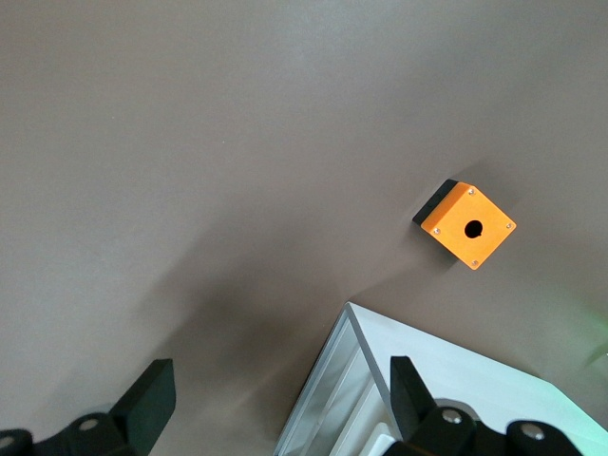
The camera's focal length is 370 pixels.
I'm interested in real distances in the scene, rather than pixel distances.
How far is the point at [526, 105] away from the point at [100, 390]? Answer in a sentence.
The distance is about 0.680 m.
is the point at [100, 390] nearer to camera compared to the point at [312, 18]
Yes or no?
No.
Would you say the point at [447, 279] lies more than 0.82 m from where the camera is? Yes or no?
No.
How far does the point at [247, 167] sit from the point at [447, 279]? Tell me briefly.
Best guess: 0.306 m.
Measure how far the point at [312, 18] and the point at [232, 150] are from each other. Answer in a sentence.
They're about 0.173 m apart.
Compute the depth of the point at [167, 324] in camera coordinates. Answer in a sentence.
I'd estimate 0.494 m.
